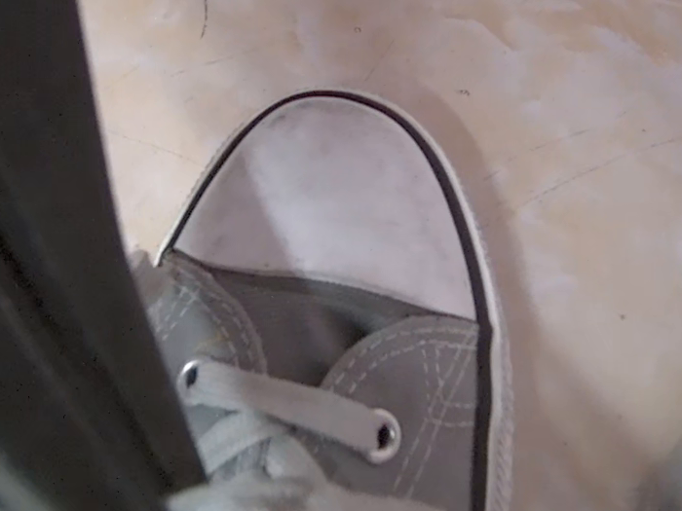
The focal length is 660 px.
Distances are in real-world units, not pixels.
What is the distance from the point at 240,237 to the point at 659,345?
113 mm

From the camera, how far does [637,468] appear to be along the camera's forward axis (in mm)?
163

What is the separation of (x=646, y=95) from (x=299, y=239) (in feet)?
0.420

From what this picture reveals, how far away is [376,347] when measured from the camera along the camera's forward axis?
0.134m

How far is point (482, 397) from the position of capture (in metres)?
0.141

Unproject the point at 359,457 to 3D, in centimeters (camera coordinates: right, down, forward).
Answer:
(0.4, 3.5, 12.7)

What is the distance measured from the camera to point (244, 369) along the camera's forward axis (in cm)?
13.1

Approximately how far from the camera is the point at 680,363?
0.172 metres

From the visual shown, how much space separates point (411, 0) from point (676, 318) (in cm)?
12.5

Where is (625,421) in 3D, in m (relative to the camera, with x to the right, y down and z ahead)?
(0.071, 0.038, 0.167)

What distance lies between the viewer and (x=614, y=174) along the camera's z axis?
0.193 metres

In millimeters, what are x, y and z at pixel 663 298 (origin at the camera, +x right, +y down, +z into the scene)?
(87, 10, 178)

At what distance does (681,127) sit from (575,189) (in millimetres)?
40

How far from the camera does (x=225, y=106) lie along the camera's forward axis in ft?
0.682

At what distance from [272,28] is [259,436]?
0.140 meters

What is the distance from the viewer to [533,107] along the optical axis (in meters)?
0.203

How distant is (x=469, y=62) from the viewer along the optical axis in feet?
0.690
